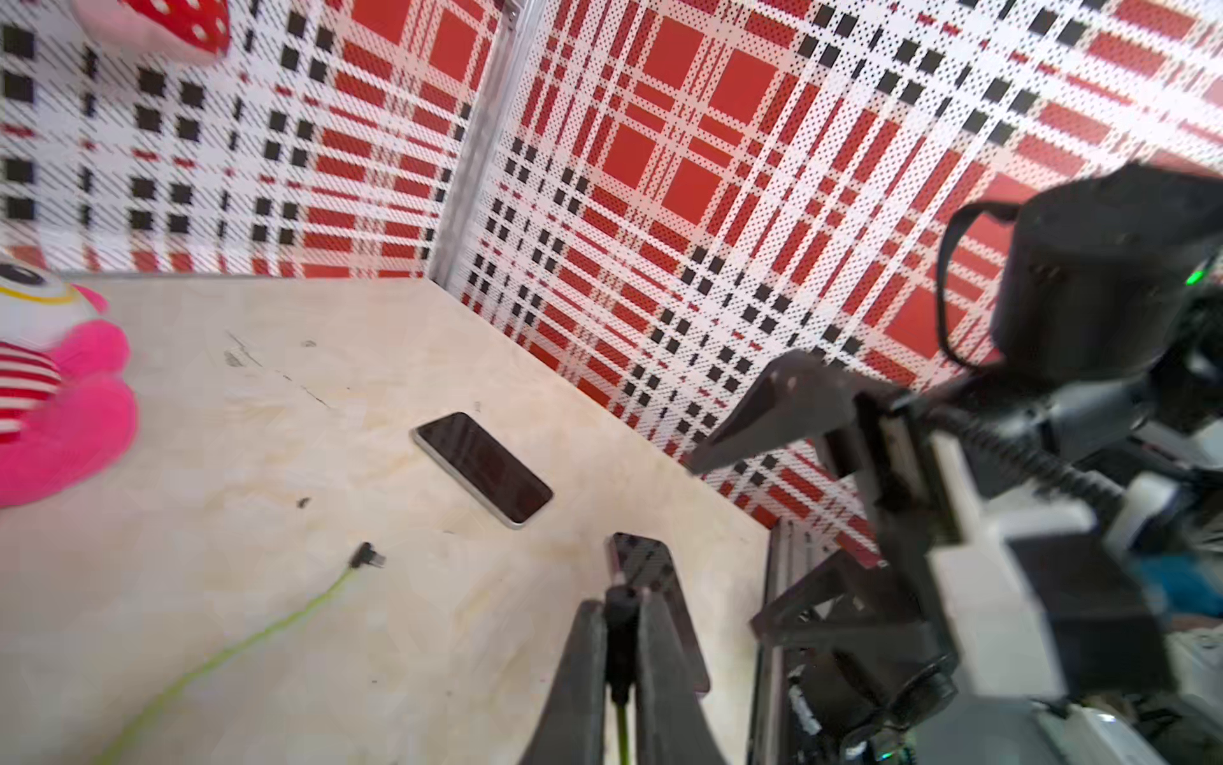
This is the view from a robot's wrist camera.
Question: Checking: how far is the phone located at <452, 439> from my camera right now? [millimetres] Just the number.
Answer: 456

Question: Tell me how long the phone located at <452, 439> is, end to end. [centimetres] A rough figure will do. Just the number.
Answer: 15

